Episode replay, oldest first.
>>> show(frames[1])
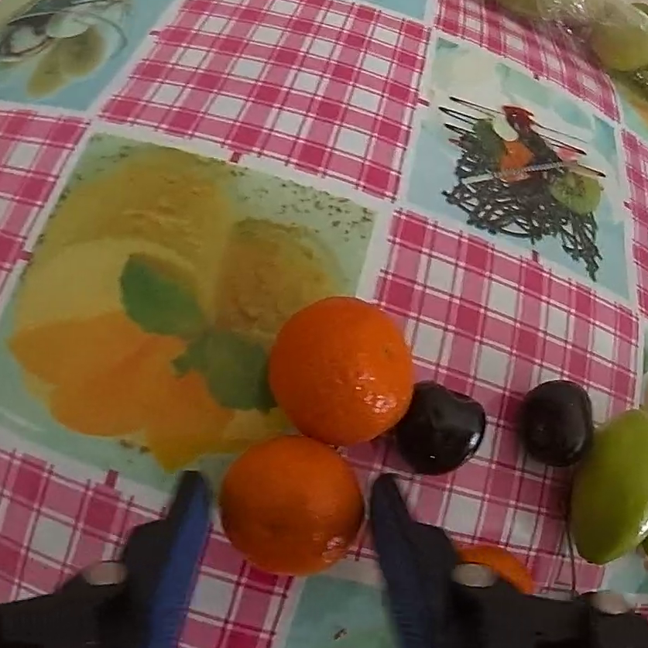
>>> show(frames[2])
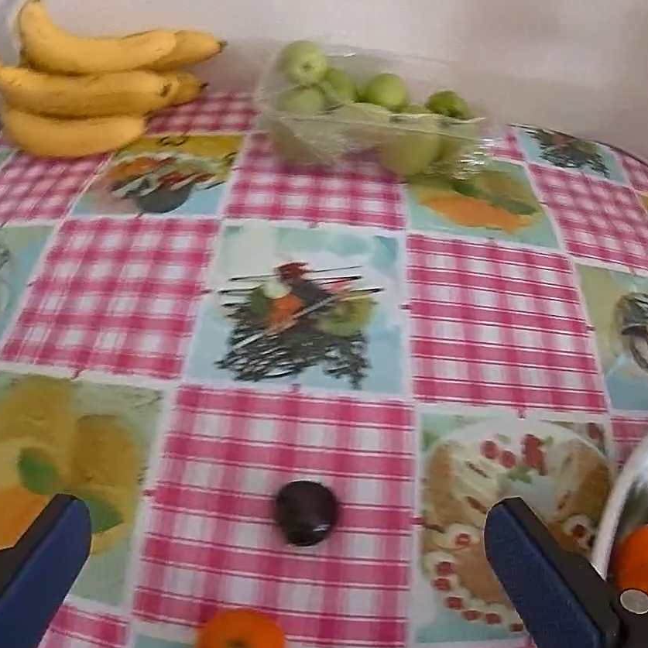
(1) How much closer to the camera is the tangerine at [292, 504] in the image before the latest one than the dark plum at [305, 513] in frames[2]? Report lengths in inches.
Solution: 3.3 inches
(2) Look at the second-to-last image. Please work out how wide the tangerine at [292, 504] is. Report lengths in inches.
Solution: 1.4 inches
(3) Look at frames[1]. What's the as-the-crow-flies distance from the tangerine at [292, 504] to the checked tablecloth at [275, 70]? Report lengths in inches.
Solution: 6.9 inches
